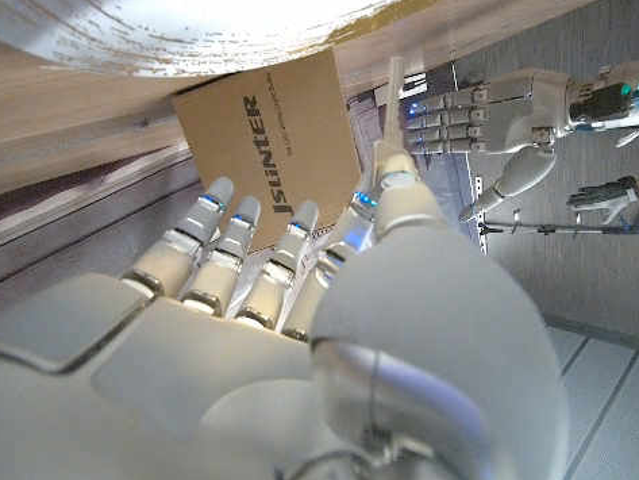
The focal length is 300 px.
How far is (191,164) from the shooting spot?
2.016ft

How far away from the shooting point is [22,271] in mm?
481

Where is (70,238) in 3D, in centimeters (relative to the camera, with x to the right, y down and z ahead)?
(-46.8, -0.2, 51.9)

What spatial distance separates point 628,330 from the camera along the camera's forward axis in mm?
1795

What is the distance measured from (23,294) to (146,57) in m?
0.582

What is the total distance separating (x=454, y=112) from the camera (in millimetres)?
425

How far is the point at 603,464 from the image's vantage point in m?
1.388

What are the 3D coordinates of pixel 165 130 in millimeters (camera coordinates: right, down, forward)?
(-225, -146, 418)

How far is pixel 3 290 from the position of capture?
0.463 metres

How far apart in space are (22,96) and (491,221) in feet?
7.814

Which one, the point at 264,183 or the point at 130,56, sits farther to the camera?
the point at 264,183

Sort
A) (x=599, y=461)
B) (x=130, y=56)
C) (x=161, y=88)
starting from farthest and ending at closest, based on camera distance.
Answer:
(x=599, y=461)
(x=161, y=88)
(x=130, y=56)

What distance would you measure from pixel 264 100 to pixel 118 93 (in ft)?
0.367

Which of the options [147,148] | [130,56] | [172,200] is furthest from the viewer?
[172,200]

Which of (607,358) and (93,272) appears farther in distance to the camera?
(607,358)

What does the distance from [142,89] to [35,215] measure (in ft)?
1.520

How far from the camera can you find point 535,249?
1998 mm

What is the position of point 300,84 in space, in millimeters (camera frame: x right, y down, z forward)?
(-17, -121, 256)

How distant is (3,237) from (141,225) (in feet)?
0.703

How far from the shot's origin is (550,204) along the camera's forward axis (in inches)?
73.66

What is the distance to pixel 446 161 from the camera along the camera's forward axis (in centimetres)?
110.8

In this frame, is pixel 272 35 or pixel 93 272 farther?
pixel 93 272

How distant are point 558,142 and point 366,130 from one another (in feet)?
4.507
